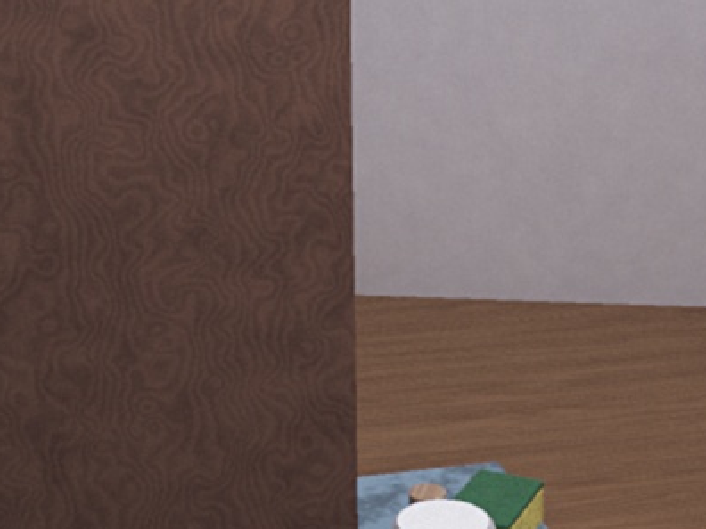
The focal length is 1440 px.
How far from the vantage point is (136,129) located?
2.168 feet

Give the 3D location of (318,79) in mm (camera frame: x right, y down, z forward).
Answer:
(-16, -87, 670)

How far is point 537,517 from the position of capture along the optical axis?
4.125ft

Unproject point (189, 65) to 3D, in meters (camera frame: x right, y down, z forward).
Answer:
(-0.075, -0.091, 0.657)

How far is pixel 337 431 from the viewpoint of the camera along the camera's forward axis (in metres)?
0.726

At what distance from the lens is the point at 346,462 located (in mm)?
732

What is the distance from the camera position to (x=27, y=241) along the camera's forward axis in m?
0.667

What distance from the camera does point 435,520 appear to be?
3.431ft

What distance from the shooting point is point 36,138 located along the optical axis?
0.653m

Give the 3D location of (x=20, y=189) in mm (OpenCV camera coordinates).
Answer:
(-152, -34, 659)

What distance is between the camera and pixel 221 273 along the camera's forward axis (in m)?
0.689

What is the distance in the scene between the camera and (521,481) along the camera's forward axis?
49.65 inches
